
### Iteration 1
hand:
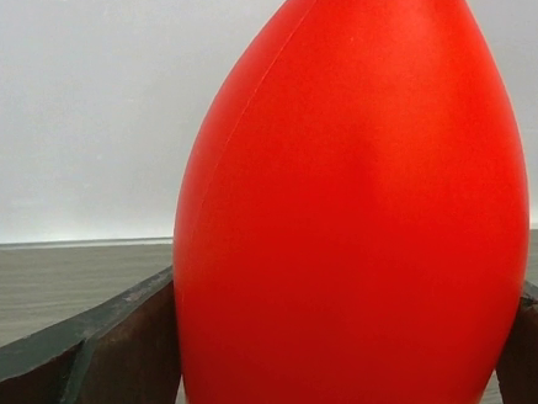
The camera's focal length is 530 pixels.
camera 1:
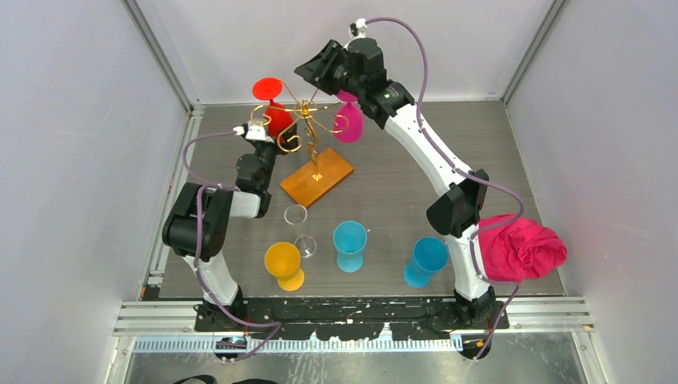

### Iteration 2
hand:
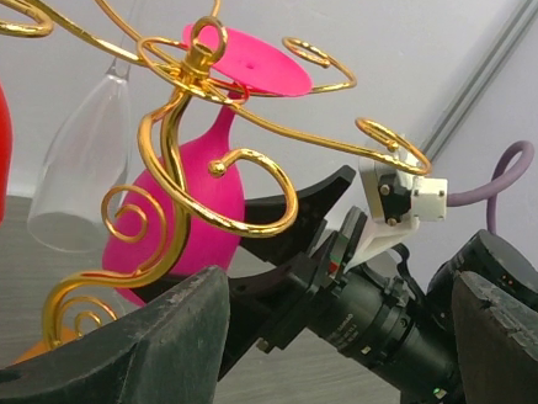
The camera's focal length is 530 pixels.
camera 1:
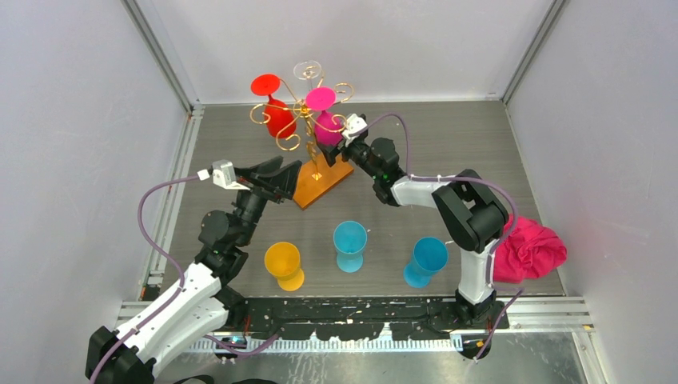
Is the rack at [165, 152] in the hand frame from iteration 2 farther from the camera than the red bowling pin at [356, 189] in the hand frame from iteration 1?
Yes.
